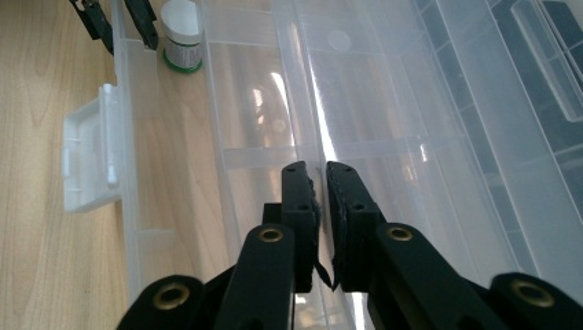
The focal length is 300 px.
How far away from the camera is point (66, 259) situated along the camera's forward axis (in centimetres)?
22.0

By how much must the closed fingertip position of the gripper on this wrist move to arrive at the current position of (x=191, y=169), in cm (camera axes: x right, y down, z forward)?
(-10.0, -0.2, 16.2)

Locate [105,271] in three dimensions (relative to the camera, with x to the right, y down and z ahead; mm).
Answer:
(-141, 81, 226)

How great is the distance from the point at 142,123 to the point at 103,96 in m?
0.099

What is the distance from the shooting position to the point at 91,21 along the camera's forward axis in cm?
19.5

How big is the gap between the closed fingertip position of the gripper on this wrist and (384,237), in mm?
45

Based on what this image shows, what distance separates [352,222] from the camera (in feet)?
0.259

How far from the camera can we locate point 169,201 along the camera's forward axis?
0.259 metres

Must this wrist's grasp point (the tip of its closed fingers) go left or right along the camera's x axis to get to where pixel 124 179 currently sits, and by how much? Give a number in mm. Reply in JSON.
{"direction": "left", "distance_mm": 101}

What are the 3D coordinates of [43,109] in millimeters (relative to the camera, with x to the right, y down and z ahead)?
(-208, -47, 249)

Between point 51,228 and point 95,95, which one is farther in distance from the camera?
point 95,95

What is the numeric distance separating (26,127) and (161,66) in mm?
123

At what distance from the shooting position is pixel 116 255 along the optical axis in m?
0.232

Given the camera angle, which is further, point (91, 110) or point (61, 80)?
point (61, 80)

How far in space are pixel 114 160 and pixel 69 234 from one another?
0.107m

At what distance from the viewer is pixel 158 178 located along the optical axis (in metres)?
0.262

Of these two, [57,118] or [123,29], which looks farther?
[57,118]

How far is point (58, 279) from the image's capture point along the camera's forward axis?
215 millimetres

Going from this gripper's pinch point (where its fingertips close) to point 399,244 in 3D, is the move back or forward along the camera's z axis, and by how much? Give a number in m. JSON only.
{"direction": "back", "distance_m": 0.045}

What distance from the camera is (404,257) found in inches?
2.50

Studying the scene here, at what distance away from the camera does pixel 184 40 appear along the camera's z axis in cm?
26.6

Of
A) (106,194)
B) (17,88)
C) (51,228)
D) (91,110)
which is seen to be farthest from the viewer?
(17,88)

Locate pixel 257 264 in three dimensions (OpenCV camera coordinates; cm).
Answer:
(-0.7, 2.1, 6.2)

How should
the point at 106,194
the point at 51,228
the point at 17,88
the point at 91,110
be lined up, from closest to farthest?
the point at 106,194
the point at 91,110
the point at 51,228
the point at 17,88

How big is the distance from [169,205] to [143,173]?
1.41 inches

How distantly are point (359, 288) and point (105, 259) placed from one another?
0.222 metres

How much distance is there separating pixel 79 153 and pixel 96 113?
30 millimetres
